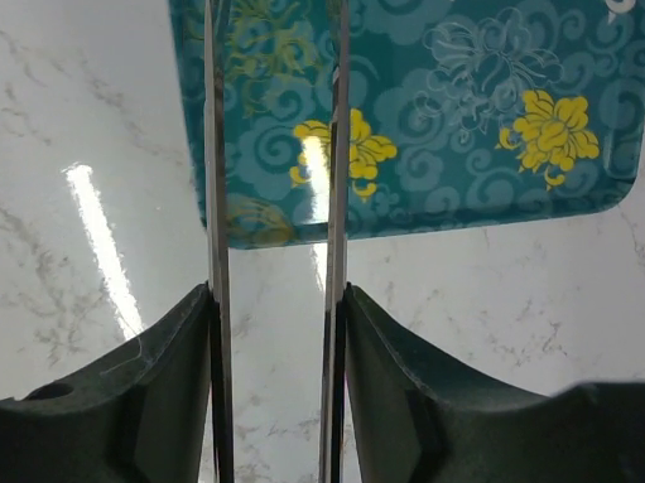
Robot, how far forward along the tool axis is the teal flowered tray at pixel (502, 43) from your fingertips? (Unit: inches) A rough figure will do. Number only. 7
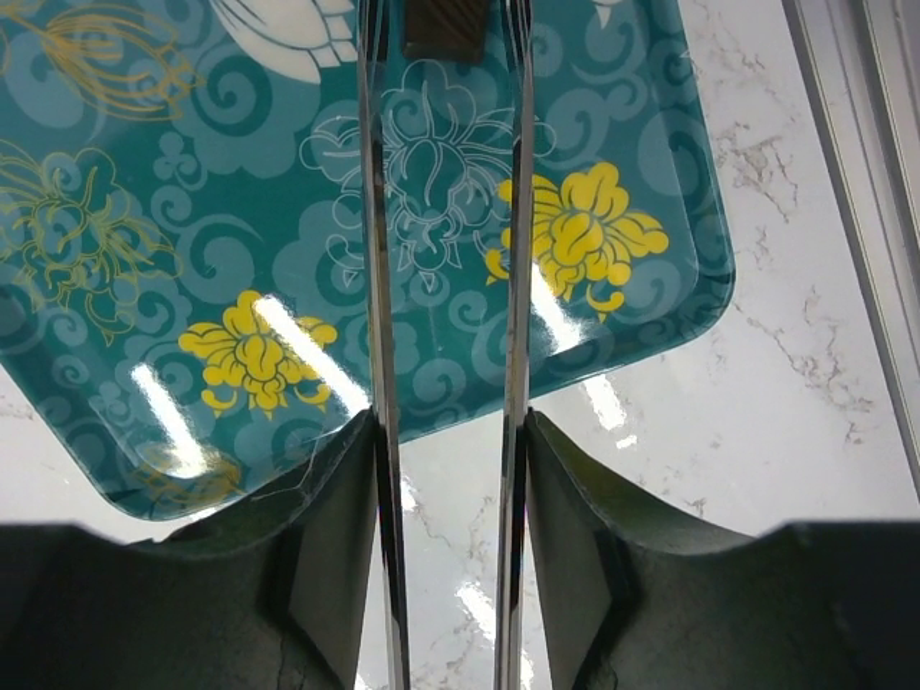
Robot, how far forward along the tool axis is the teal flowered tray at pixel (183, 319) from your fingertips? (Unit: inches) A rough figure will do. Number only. 3
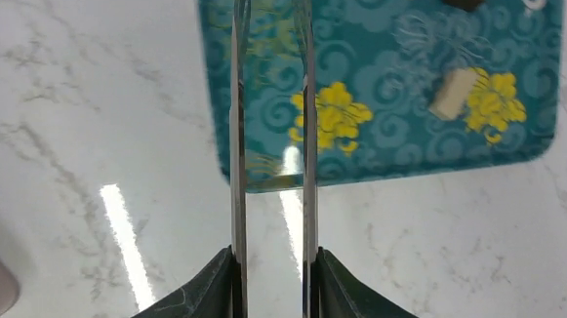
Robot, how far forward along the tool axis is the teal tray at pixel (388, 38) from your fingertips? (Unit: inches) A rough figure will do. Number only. 8
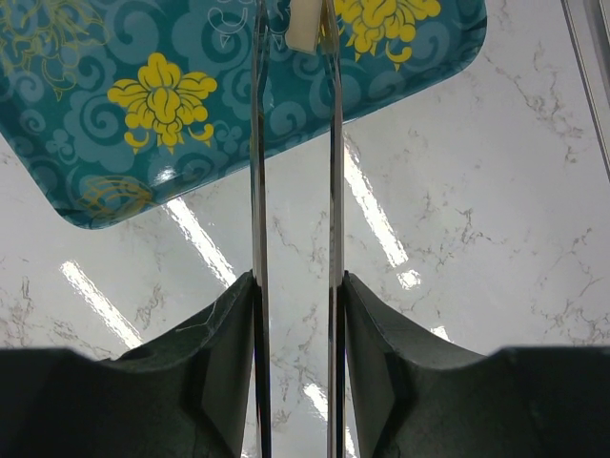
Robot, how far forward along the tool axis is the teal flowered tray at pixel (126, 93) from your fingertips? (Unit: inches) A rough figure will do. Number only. 5
